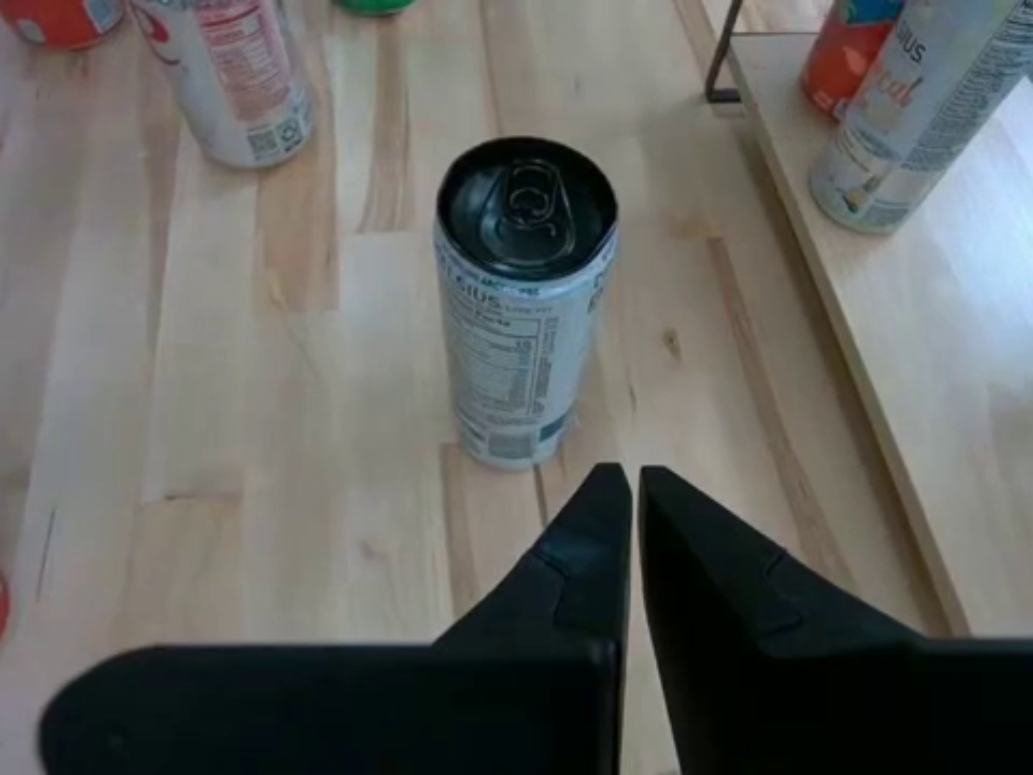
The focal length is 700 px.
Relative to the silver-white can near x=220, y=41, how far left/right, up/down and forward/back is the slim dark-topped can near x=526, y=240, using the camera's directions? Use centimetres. right: 15 / down: 12 / back: 12
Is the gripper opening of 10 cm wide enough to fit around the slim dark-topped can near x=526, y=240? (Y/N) Y.
